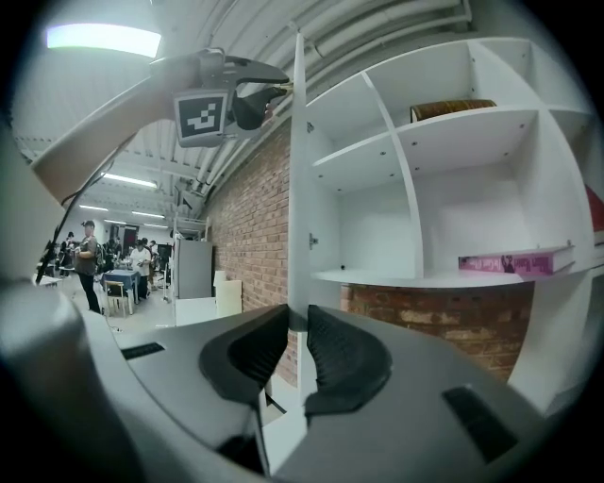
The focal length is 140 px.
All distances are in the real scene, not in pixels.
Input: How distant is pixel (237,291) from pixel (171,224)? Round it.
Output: Around 513 cm.
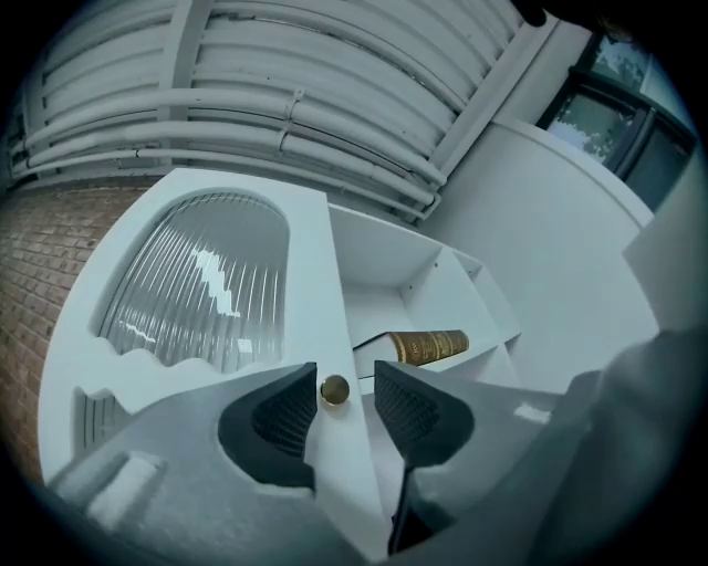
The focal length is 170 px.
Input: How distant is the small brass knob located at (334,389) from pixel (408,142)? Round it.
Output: Around 152 cm.
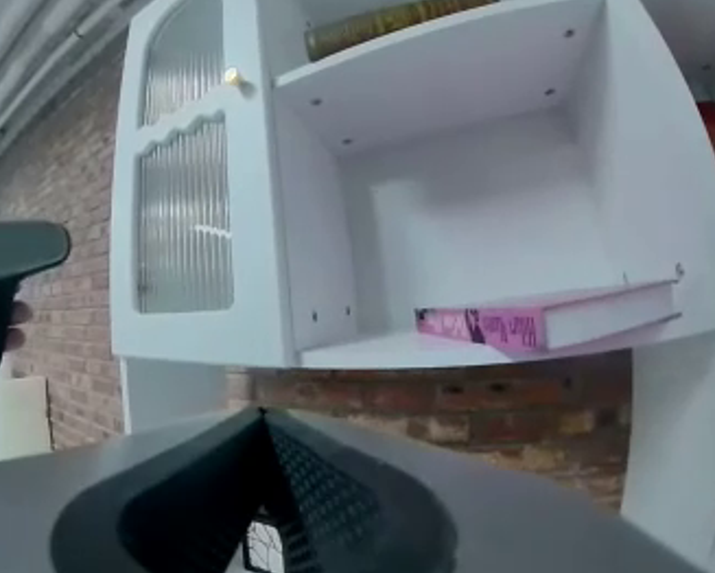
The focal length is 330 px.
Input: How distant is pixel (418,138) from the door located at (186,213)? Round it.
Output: Around 39 cm.
